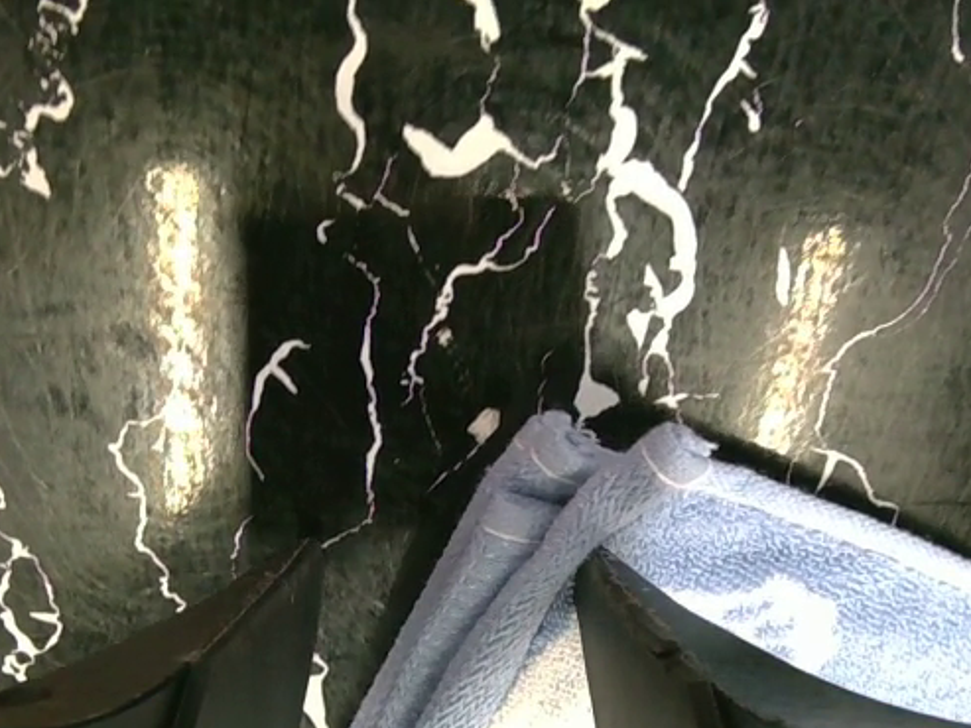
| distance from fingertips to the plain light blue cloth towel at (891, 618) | 91 mm. |
